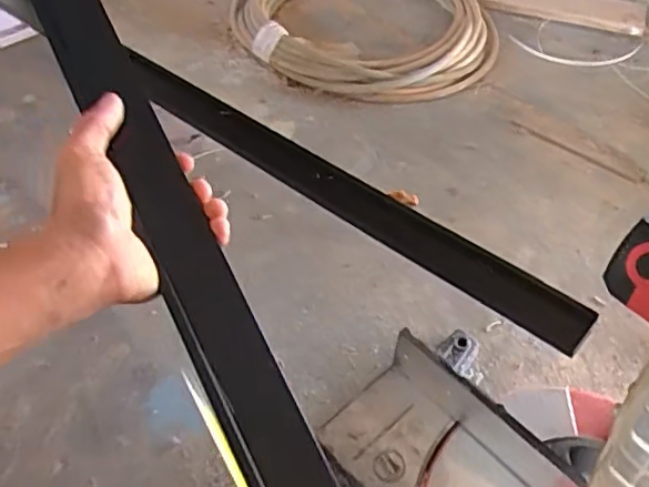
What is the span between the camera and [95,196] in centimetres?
40.3

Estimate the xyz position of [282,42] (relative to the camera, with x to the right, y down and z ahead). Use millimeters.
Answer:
(-64, -325, 1062)

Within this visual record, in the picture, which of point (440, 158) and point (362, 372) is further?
point (440, 158)

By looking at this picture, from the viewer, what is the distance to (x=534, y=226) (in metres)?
0.867

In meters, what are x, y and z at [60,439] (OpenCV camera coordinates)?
(-0.248, 0.186, 0.692)

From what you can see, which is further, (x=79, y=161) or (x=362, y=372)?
(x=362, y=372)

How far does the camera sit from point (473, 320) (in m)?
0.754

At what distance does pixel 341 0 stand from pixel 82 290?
0.990 metres

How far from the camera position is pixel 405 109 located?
101.2 cm

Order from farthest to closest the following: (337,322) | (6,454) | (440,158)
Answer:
(440,158), (337,322), (6,454)

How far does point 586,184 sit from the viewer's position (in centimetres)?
91.0

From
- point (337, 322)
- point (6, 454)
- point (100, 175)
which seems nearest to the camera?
point (100, 175)

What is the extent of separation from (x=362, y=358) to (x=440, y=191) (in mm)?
285

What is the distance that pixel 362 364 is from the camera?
0.733 metres

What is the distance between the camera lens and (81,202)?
15.89 inches

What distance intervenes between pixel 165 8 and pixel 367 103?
1.566 feet

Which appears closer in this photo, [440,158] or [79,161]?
[79,161]

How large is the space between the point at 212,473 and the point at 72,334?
228 mm

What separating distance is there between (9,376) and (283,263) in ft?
1.010

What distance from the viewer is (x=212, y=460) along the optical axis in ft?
2.193

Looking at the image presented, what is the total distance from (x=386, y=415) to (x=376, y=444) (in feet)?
0.087

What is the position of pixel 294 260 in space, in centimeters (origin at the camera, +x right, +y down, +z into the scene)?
(-3.3, 1.9, 84.2)

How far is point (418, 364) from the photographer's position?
24.69 inches
